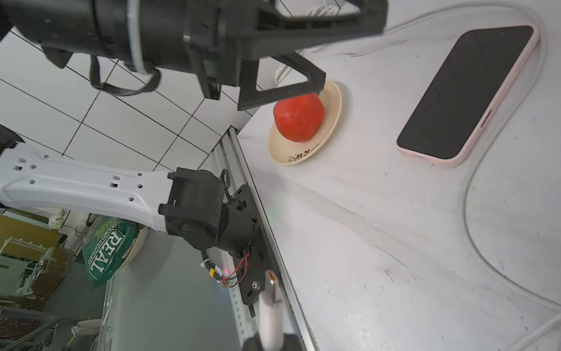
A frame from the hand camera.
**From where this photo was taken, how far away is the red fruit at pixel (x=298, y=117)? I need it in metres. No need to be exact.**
About 0.42 m.

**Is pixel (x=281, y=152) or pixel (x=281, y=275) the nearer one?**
Closer: pixel (x=281, y=275)

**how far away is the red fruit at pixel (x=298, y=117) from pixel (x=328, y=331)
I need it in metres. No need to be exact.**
Estimated: 0.27 m.

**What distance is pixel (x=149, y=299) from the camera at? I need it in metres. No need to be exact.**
Its depth is about 0.61 m.

